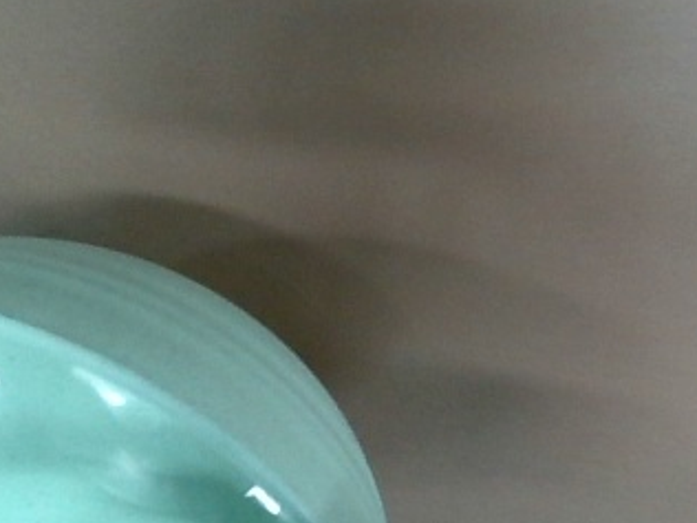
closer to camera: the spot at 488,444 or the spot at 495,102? The spot at 495,102
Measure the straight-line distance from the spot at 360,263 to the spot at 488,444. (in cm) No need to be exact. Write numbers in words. Five centimetres
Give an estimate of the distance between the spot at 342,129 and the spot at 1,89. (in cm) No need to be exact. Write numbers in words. Eight centimetres
